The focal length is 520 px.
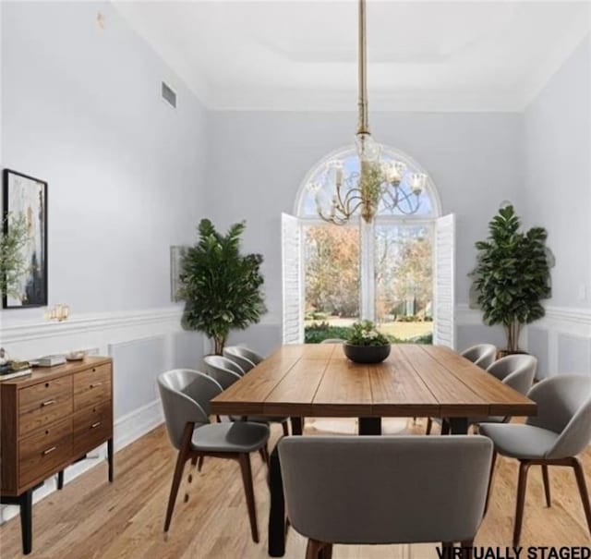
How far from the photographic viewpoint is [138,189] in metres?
4.57

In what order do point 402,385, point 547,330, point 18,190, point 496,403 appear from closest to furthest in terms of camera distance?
point 496,403, point 402,385, point 18,190, point 547,330

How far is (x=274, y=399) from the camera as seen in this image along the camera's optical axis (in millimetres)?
2180

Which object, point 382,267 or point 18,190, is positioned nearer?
point 18,190

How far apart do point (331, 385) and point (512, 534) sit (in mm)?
1197

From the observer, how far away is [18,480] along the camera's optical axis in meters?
2.43

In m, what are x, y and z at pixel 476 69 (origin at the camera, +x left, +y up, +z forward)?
(-1.97, 2.28, 5.63)

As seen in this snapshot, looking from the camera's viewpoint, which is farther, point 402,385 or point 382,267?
point 382,267

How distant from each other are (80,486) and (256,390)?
5.60 ft

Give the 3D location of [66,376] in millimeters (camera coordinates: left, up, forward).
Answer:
(1262, -533, 2850)

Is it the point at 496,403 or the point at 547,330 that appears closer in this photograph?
the point at 496,403

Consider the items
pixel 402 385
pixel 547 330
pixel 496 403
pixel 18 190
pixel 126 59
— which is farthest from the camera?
pixel 547 330

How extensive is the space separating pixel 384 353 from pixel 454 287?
3.09 meters

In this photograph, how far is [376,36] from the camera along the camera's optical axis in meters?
4.93

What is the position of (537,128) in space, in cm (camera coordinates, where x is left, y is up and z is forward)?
(-273, 169, 583)

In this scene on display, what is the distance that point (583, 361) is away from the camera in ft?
15.2

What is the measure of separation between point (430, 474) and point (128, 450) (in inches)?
125

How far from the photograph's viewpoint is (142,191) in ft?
15.3

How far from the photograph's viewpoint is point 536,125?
5.89 metres

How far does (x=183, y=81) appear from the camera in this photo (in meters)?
5.61

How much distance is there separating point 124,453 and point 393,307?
3683 millimetres

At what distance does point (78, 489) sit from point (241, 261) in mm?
3189

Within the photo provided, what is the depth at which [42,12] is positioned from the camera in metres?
3.18
